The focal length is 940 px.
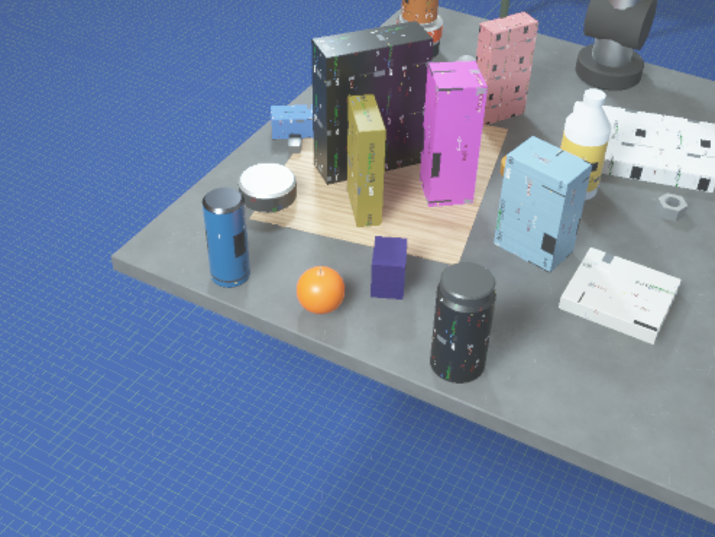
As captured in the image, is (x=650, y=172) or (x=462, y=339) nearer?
(x=462, y=339)

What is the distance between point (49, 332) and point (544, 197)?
123.1 centimetres

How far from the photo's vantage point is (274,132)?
4.970 ft

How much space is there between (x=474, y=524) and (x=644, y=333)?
64.5 cm

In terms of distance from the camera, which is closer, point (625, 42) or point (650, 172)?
point (650, 172)

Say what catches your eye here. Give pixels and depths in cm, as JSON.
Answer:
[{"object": "box", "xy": [378, 74], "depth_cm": 134.0}]

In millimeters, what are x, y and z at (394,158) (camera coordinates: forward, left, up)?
(1454, -58, 171)

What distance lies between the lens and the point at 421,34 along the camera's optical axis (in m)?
1.346

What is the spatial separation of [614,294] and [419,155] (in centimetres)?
40.2

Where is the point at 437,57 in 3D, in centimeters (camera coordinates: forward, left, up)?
(174.0, -15.0, 39.5)

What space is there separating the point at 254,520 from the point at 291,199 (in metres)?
0.639

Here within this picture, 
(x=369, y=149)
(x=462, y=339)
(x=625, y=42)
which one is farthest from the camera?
(x=625, y=42)

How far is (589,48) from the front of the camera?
170.7cm

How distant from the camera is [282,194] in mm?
1364

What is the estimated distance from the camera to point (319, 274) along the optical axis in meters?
1.200

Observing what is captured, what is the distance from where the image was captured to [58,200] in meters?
2.370

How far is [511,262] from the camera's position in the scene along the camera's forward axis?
1.310m

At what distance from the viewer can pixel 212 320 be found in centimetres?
206.5
